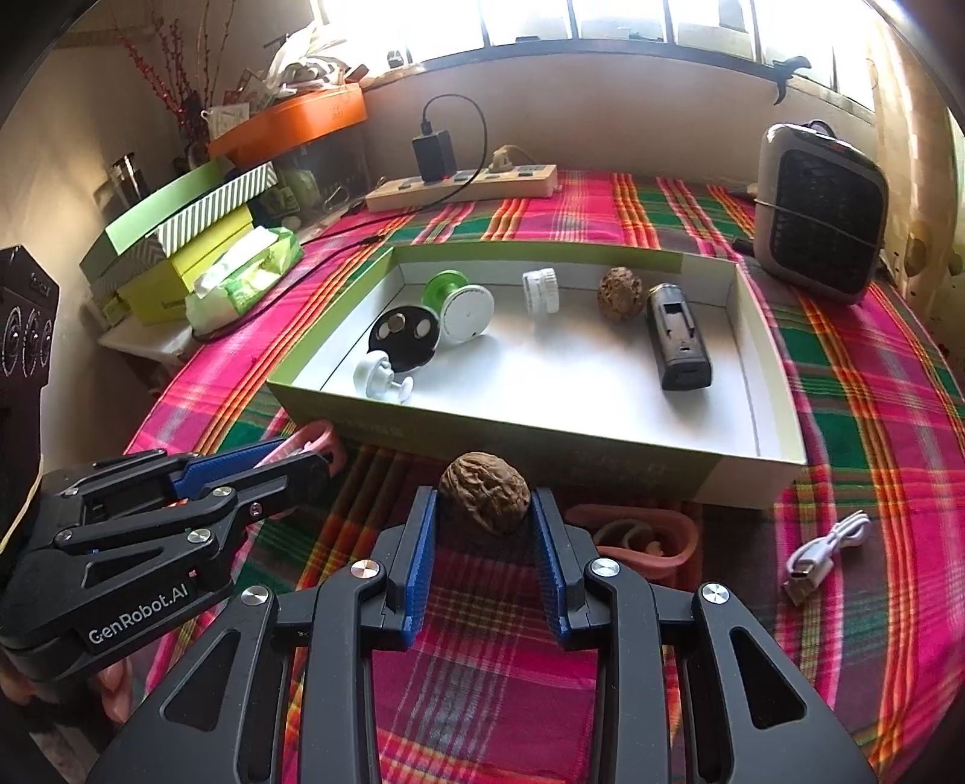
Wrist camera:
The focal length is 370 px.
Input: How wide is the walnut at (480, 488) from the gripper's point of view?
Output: Edge to edge, the walnut at (480, 488) spans 1.1 inches.
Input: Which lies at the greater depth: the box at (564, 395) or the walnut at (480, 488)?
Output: Of the pair the box at (564, 395) and the walnut at (480, 488), the one farther out is the box.
